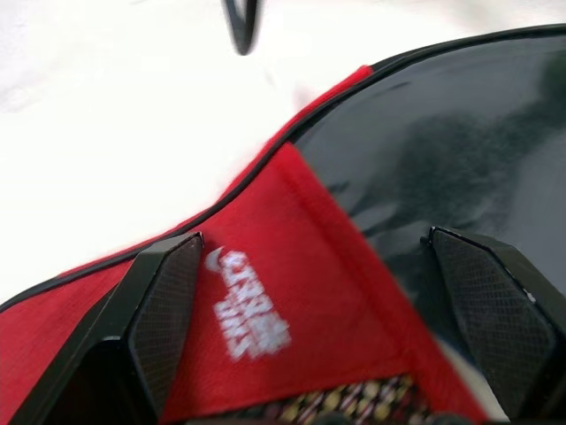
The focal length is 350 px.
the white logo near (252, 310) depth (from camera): 9.2 cm.
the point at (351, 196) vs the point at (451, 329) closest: The point at (451, 329).
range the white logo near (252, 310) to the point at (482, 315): 5.5 cm.
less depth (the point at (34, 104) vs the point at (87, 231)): The point at (87, 231).
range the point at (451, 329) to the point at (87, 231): 11.9 cm.
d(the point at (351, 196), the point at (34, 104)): 15.7 cm.
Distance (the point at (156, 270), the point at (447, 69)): 13.0 cm.
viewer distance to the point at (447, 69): 13.5 cm.
